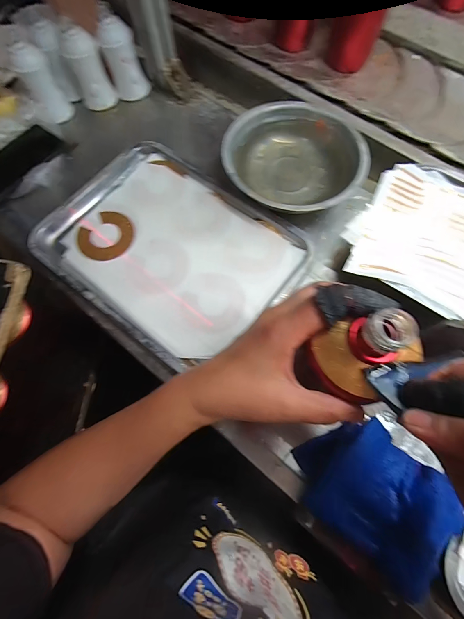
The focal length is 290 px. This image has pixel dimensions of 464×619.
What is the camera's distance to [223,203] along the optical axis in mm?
445

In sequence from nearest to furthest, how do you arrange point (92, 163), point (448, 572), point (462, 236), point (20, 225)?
point (448, 572) < point (462, 236) < point (20, 225) < point (92, 163)

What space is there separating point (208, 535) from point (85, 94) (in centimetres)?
67.5

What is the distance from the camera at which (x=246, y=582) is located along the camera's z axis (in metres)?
0.22

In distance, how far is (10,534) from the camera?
20.8 cm

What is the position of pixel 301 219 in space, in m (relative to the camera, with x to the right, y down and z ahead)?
(0.104, -0.135, 0.435)

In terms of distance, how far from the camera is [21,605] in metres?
0.19

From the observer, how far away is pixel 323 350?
0.20 m

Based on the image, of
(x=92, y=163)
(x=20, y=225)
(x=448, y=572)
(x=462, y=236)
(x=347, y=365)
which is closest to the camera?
(x=347, y=365)

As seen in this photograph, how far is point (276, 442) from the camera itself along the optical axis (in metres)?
0.35

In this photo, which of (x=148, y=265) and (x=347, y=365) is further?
(x=148, y=265)

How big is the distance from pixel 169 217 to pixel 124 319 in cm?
17.6

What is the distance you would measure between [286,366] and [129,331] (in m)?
0.23

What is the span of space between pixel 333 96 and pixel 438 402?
53.2cm

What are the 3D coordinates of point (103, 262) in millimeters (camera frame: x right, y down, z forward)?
(-181, -67, 409)

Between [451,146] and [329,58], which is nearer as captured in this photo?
[451,146]

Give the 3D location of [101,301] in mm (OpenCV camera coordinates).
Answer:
(-169, -11, 377)

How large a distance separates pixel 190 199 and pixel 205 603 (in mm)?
446

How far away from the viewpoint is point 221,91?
23.85 inches

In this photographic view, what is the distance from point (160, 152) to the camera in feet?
1.53

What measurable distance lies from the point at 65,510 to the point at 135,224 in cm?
35.7

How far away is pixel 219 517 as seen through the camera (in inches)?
10.96

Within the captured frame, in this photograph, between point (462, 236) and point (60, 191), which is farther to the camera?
point (60, 191)
